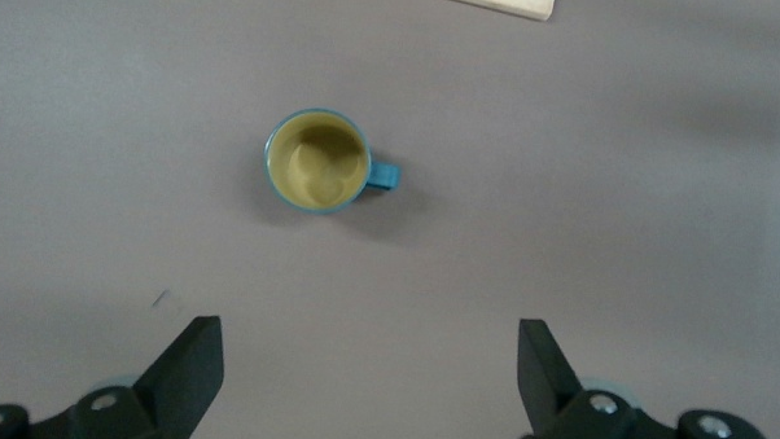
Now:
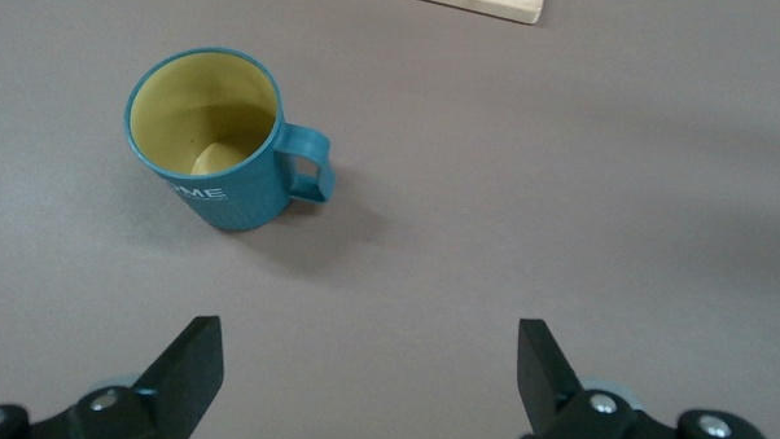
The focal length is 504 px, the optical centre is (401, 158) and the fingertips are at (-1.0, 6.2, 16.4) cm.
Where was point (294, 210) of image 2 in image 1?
[367, 193]
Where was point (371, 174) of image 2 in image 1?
[422, 163]
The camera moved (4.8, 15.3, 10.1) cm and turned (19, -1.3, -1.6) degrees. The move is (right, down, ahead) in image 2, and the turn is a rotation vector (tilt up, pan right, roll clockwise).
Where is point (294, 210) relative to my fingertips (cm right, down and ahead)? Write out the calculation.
Same point in image 1: (367, 193)
Lens distortion: small
Without the rotation = (367, 193) rotated by (-19, 1.3, 1.6) degrees = (373, 371)
Disparity in y = 371 − 210 = 161 px
Pixels from centre = 371 − 158 = 213 px
Depth = (focal length × move down − pixels from centre × move ahead) / disparity = (504 × 15.3 − 213 × 10.1) / 161 = (7711.2 − 2151.3) / 161 = 5559.9 / 161 = 34.5 cm
Right of the camera = (x − centre x) × depth / focal length = (294 − 401) × 34.5 / 504 = -7.3 cm
Down from the camera = (y − centre y) × depth / focal length = (210 − 158) × 34.5 / 504 = 3.6 cm
Offset = (right, down, depth) − fingertips = (-7.3, 3.6, 34.5) − (-1.0, 6.2, 16.4) = (-6.3, -2.6, 18.1) cm
Between the fingers? no
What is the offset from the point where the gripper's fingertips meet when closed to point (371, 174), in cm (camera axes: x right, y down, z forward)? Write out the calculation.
Same point in image 1: (422, 163)
Lens distortion: small
Without the rotation = (422, 163) rotated by (-19, 1.3, 1.6) degrees = (433, 338)
Disparity in y = 338 − 174 = 164 px
Pixels from centre = 338 − 158 = 180 px
Depth = (focal length × move down − pixels from centre × move ahead) / disparity = (504 × 15.3 − 180 × 10.1) / 164 = (7711.2 − 1818) / 164 = 5893.2 / 164 = 35.9 cm
Right of the camera = (x − centre x) × depth / focal length = (371 − 401) × 35.9 / 504 = -2.1 cm
Down from the camera = (y − centre y) × depth / focal length = (174 − 158) × 35.9 / 504 = 1.1 cm
Offset = (right, down, depth) − fingertips = (-2.1, 1.1, 35.9) − (-1.0, 6.2, 16.4) = (-1.1, -5.1, 19.5) cm
Between the fingers? no
